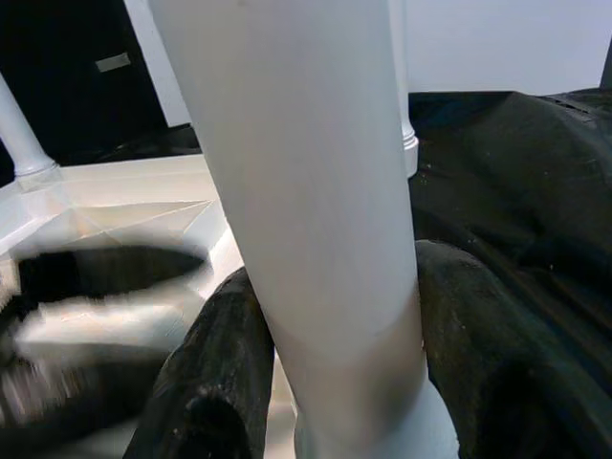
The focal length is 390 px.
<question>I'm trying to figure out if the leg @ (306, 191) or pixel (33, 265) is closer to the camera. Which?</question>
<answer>the leg @ (306, 191)</answer>
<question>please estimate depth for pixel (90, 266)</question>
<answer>approx. 13.9 cm</answer>
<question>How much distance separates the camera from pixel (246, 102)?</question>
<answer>approx. 5.7 cm</answer>
